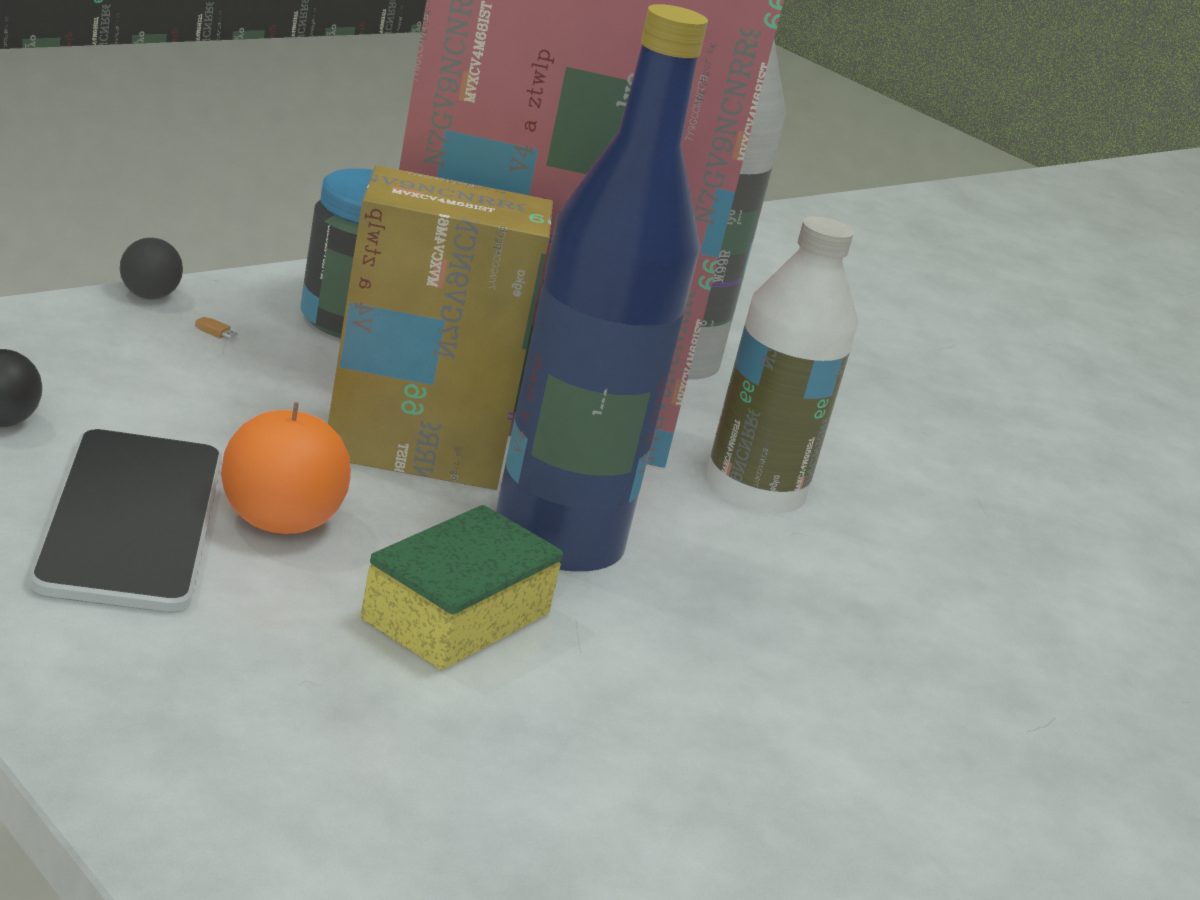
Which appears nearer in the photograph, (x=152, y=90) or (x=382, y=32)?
(x=152, y=90)

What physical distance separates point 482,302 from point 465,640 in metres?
0.21

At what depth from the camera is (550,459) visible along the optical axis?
0.98 meters

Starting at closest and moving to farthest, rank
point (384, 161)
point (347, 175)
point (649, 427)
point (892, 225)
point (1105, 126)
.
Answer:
point (649, 427) < point (347, 175) < point (892, 225) < point (384, 161) < point (1105, 126)

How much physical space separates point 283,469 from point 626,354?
185 millimetres

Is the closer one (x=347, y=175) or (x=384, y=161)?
(x=347, y=175)

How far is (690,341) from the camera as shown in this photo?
1.10 metres

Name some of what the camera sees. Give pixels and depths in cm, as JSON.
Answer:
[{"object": "bottle", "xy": [786, 375], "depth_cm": 107.5}, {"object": "ball", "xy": [151, 268], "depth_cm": 117.5}]

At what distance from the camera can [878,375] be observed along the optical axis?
1336 millimetres

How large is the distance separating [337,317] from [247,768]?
17.55 inches

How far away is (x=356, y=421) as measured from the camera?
1052 millimetres

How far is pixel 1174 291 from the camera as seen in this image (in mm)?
1637

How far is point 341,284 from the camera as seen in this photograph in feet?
3.88

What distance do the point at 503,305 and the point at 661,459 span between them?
6.79 inches

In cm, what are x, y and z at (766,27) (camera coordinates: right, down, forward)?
(9.1, -23.1, 101.3)

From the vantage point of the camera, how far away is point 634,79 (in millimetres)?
917

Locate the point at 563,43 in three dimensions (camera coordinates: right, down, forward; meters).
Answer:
(-0.020, -0.225, 1.023)

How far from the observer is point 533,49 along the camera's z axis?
1025 mm
